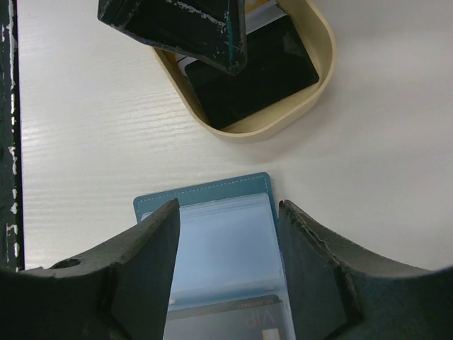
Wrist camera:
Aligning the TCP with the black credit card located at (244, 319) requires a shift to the right.
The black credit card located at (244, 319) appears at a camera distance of 0.21 m.
